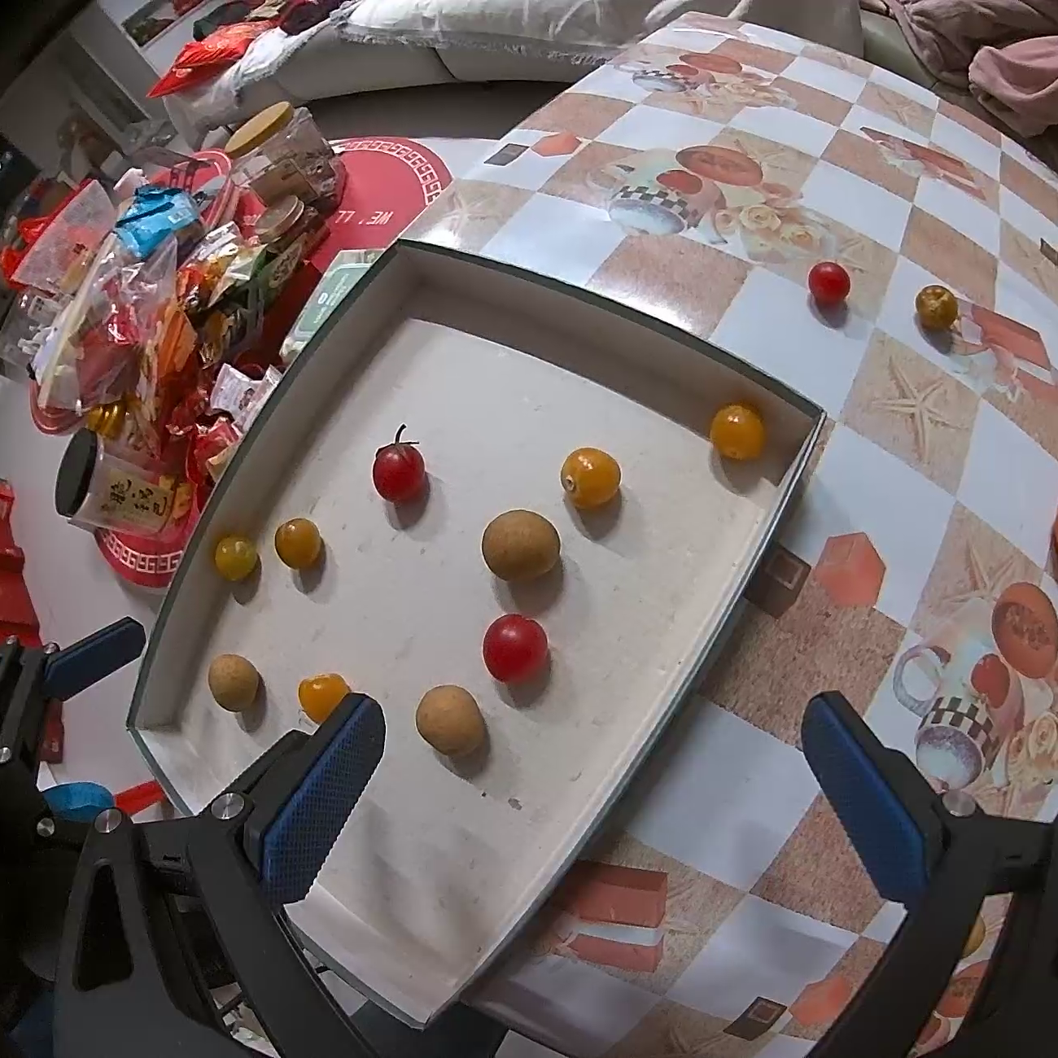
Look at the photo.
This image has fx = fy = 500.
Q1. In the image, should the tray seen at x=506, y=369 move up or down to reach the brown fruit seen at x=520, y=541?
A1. Down

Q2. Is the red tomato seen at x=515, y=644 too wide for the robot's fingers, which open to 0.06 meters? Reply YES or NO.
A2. NO

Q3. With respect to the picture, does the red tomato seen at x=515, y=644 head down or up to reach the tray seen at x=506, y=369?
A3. Up

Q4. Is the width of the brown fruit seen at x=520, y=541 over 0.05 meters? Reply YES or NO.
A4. NO

